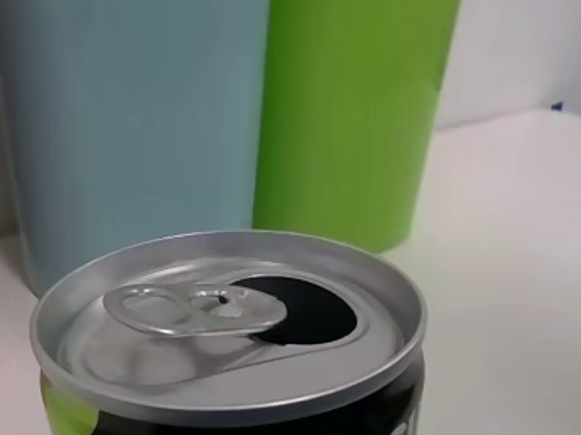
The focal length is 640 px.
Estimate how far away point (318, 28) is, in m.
0.383
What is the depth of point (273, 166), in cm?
43.8
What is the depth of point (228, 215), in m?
0.376
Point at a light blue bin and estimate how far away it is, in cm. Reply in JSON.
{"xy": [130, 68], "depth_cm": 30.3}
